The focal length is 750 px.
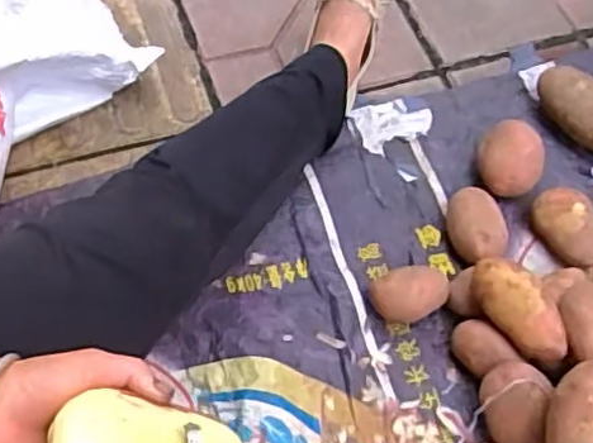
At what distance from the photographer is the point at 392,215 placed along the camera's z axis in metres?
0.91

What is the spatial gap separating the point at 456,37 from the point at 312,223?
0.36m

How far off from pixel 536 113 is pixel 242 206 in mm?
452

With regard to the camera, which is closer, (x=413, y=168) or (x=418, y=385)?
(x=418, y=385)

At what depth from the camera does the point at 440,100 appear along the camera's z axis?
1.00 meters

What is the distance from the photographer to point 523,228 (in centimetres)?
92.1

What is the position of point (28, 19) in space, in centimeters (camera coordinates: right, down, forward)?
(-32.9, -24.9, 88.5)

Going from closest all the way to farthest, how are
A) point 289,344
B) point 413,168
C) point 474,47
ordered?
point 289,344 < point 413,168 < point 474,47

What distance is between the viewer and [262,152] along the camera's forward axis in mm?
785

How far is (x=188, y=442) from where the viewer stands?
44.0 centimetres

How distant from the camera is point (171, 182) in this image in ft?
2.15

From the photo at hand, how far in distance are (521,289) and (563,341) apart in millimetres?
60

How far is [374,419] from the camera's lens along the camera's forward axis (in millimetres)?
799

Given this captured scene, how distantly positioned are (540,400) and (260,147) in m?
0.36

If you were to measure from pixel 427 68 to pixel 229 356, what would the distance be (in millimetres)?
482

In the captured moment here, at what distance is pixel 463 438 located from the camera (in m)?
0.80

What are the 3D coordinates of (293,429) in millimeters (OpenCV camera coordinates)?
(-5, 209, 771)

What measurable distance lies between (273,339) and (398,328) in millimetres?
139

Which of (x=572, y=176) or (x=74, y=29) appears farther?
(x=572, y=176)

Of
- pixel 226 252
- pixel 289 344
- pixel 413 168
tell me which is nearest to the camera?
pixel 226 252

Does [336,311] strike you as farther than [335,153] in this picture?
No

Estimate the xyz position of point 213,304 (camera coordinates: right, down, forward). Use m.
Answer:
(-0.092, 0.092, 0.831)

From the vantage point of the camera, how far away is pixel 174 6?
102.9 cm
